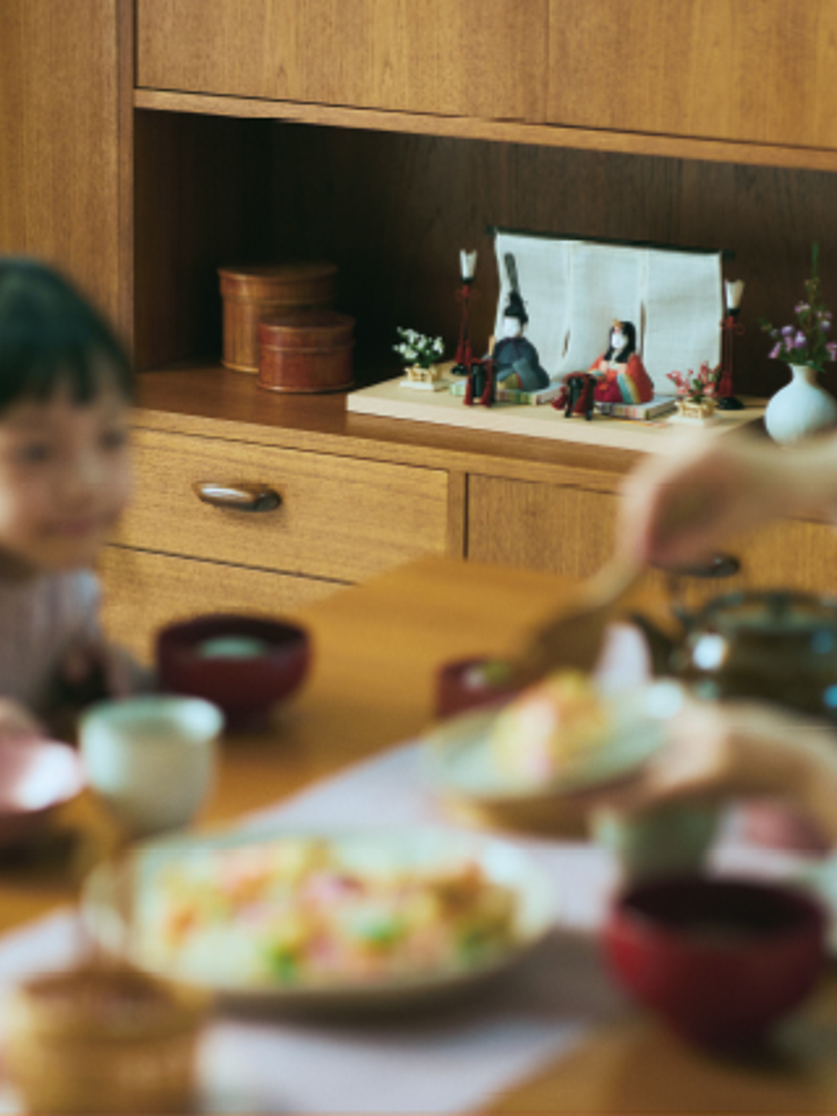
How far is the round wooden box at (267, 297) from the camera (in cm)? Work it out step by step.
Endpoints: (220, 291), (333, 291)
Real size ≈ 16.9 cm
Size in pixels = 333 − 220 = 113 px
Focal length ≈ 2130 px
Distance = focal length × real size ÷ size in pixels = 2130 × 16.9 ÷ 113 = 318.6 cm
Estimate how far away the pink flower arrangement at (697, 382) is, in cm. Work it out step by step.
Endpoints: (666, 376), (720, 376)
Real size ≈ 7.3 cm
Size in pixels = 720 − 666 = 54 px
Distance = focal length × real size ÷ size in pixels = 2130 × 7.3 ÷ 54 = 287.9 cm
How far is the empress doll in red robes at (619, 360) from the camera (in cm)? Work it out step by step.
Endpoints: (619, 319), (619, 403)
Real size ≈ 11.2 cm
Size in pixels = 403 − 319 = 84 px
Distance = focal length × real size ÷ size in pixels = 2130 × 11.2 ÷ 84 = 284.0 cm
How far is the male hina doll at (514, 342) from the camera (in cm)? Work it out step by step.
Endpoints: (504, 254), (543, 390)
Real size ≈ 19.6 cm
Size in pixels = √((543 − 504)² + (390 − 254)²) = 141 px
Distance = focal length × real size ÷ size in pixels = 2130 × 19.6 ÷ 141 = 296.1 cm
